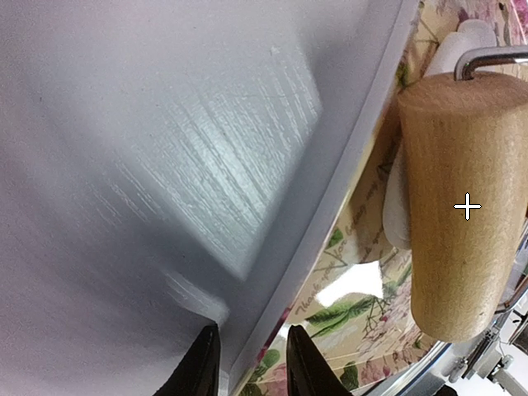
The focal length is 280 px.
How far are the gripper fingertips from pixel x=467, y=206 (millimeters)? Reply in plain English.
That's about 80 millimetres.

